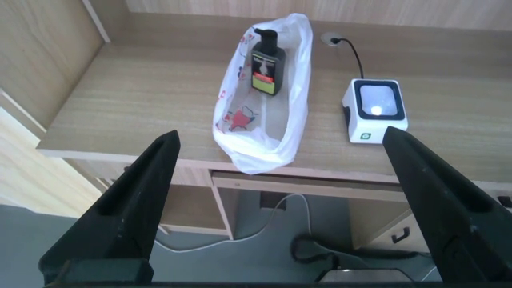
1. Comparing the bag at 258,118 with the bottle, which is smaller in real life?
the bottle
2. To reach the bottle in this image, which way should the bag at 258,118 go vertically?
up
